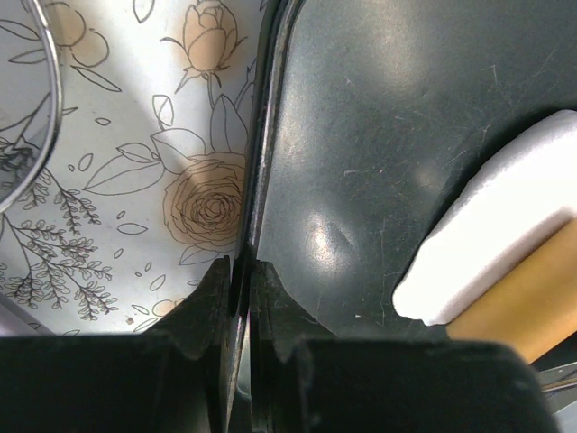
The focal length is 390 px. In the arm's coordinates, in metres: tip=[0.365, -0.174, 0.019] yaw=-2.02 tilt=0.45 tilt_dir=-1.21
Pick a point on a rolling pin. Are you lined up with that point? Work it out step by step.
Rolling pin: pixel (571, 280)
Going straight down, the gripper lands at: (238, 256)
Offset right in the picture: about 0.157 m
Offset up in the picture: about -0.027 m
Picture right, in the arm's axes = (cos(yaw), sin(yaw)) = (cos(-2.02), sin(-2.02)) = (-0.434, -0.901)
Picture up, in the arm's axes = (-sin(yaw), cos(yaw)) = (0.901, -0.434)
Move = offset right * picture right + offset up * picture up = 0.157 * (-0.434, -0.901) + (-0.027) * (0.901, -0.434) = (-0.092, -0.130) m
New position = tip + move = (0.365, -0.174) + (-0.092, -0.130) = (0.273, -0.304) m
Distance to move = sqrt((-0.092)^2 + (-0.130)^2) = 0.159 m
Lined up (within 0.02 m)? 0.159 >= 0.02, so no
